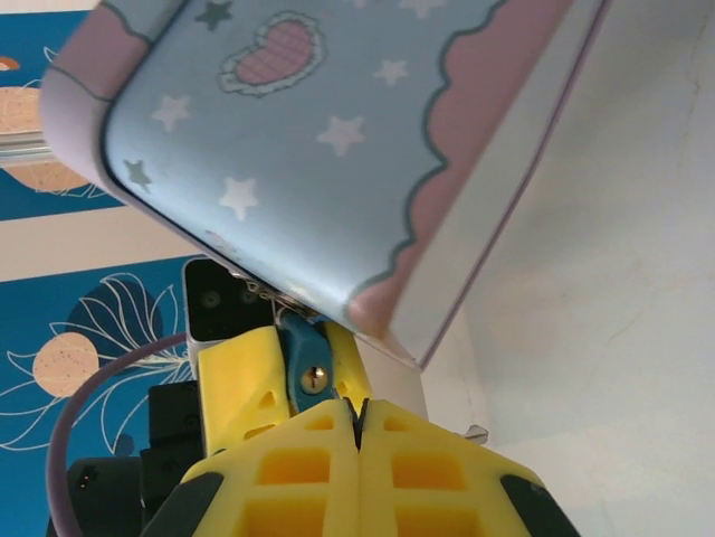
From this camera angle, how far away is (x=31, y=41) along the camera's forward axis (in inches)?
22.97

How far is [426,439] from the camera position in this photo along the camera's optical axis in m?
0.074

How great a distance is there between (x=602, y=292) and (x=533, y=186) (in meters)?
0.091

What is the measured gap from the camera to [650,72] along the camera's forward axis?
198mm

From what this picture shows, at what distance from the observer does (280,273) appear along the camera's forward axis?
0.229 feet

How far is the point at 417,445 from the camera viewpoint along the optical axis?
72 mm

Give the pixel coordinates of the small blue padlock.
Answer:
(303,360)

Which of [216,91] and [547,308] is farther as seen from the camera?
[547,308]

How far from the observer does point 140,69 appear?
73 mm

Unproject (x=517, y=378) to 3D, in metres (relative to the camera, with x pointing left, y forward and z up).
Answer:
(-0.139, 0.371, -0.095)

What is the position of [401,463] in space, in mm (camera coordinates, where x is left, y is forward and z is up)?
(-8, 71, -32)

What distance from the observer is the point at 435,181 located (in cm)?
6.1

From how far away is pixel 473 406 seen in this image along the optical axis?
1.597ft

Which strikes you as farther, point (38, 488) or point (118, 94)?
point (38, 488)

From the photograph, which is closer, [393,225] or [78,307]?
[393,225]

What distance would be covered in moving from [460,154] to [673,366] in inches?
8.39

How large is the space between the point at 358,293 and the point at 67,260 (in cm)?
85.7

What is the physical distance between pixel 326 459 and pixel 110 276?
0.806 m
